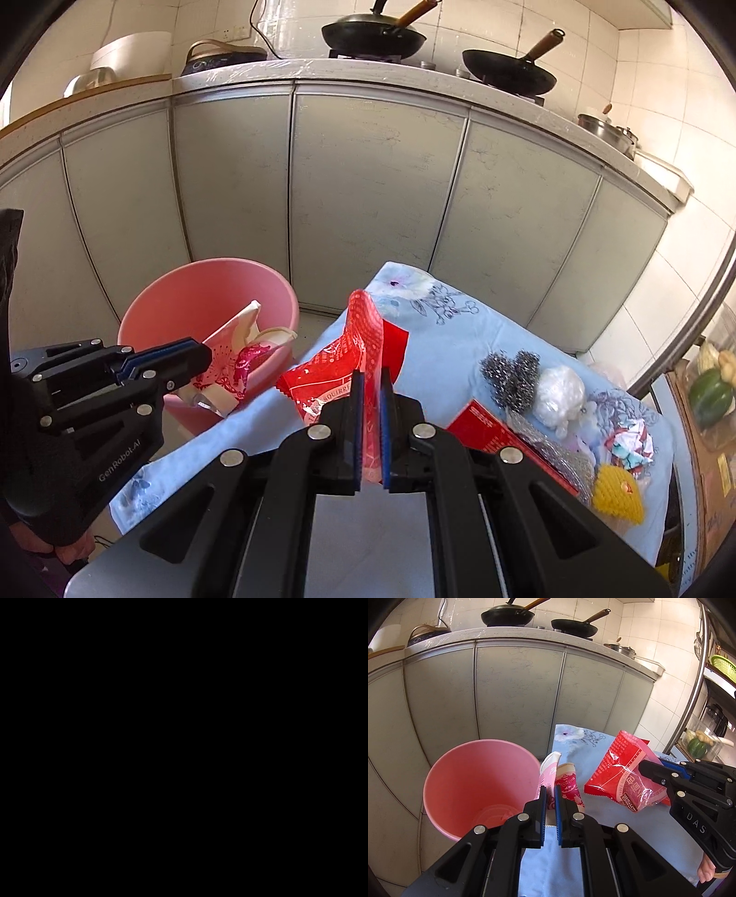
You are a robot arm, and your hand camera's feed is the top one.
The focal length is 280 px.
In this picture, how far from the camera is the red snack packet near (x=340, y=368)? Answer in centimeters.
14.7
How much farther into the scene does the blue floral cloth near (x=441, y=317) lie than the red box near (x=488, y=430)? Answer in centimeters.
13.5
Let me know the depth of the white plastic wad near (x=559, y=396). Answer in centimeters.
21.9
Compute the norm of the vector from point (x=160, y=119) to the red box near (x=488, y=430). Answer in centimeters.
93.2
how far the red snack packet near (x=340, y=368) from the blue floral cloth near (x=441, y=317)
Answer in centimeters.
21.1
